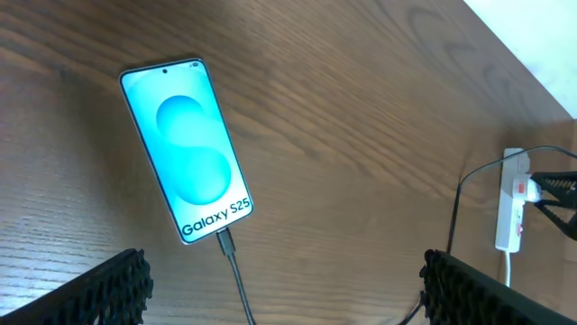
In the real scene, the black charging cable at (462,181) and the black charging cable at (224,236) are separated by seventeen inches, point to point.
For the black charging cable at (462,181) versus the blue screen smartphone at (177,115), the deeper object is the black charging cable.
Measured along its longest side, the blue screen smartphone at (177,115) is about six inches.
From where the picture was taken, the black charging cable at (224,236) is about ten inches away.
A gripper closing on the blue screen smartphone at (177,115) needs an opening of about three inches.
